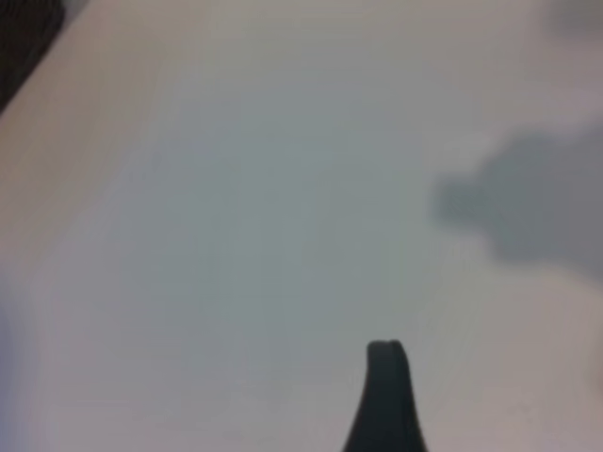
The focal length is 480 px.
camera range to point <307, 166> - 34.3 centimeters
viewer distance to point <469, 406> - 27.5 centimeters
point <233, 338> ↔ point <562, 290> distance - 20.3 centimeters
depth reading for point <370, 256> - 31.3 centimeters
